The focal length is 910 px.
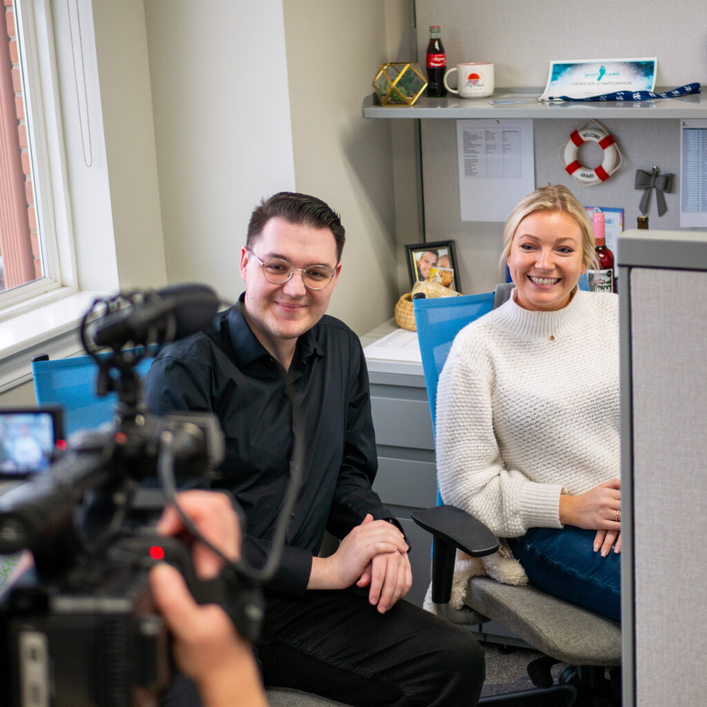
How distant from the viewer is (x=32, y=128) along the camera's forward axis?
2250 millimetres

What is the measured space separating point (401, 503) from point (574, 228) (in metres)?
0.87

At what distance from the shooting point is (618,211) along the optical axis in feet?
8.28

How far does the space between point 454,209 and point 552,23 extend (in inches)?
22.8

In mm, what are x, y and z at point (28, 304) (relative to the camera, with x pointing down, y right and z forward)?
(-119, -793, 2232)

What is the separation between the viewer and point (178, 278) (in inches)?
97.3

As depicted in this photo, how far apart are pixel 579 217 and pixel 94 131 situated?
3.86 ft

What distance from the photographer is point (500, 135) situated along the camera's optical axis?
2.62 meters

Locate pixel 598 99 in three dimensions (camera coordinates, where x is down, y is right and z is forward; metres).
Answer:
(-0.65, 0.63, 2.34)

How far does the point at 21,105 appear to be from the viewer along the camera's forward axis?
2.24 m

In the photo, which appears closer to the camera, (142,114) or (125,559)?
(125,559)

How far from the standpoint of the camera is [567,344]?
6.14ft

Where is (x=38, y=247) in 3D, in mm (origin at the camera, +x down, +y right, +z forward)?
(-270, -803, 2330)

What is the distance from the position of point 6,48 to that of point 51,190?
35 cm

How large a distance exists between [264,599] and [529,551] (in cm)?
51

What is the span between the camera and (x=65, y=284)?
235 centimetres

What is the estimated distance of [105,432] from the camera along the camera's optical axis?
0.69m

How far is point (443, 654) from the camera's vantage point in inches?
61.3

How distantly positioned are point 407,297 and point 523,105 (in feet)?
2.14

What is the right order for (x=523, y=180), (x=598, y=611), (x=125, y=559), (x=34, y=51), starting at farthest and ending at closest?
(x=523, y=180) > (x=34, y=51) > (x=598, y=611) > (x=125, y=559)

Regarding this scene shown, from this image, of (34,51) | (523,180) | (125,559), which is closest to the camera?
(125,559)

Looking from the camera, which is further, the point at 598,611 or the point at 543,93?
the point at 543,93
